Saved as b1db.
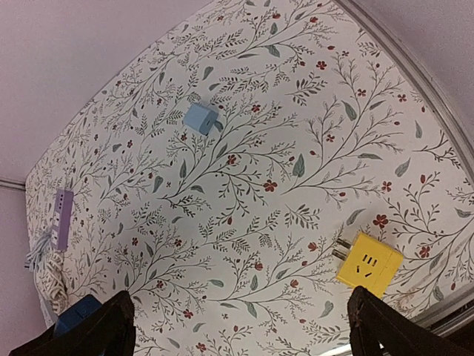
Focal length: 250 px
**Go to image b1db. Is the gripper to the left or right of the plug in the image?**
left

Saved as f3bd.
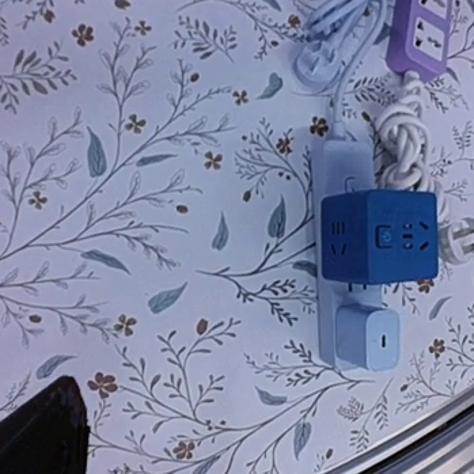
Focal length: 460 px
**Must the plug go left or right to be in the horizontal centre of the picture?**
left

